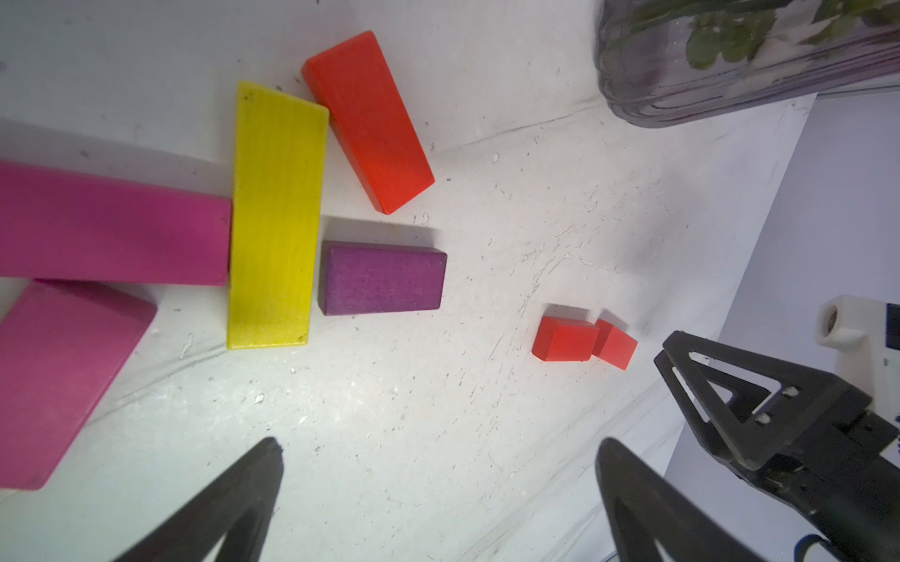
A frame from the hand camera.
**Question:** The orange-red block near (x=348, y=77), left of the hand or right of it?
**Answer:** left

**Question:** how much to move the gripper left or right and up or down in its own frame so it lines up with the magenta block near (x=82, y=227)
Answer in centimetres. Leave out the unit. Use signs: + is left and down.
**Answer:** (+10.3, -5.9)

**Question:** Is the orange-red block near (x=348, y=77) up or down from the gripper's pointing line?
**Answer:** up

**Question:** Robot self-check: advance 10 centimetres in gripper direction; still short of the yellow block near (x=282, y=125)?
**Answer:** No

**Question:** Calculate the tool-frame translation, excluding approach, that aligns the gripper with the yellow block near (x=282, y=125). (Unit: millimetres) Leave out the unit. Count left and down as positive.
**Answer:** (+56, -82)

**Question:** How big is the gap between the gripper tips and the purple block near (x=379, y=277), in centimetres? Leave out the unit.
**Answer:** 7.6

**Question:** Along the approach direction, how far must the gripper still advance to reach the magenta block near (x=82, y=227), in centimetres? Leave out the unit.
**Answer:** 2.4

